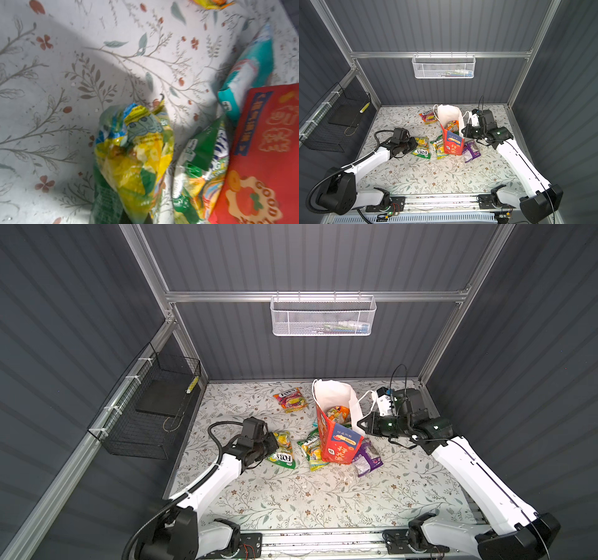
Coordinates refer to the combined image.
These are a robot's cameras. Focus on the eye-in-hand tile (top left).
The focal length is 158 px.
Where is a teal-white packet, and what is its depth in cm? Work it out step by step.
Location: (247, 73)
Edge pixels: (224, 109), (272, 40)
Apparent span = √((272 - 224)² + (109 - 40)²) = 84 px
True span ≈ 13.6 cm
Distance = focal length × true span / apparent span = 158 × 13.6 / 84 = 25.6 cm
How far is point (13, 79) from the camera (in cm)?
12.5
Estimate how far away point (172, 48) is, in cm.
20.8
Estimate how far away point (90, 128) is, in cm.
15.8
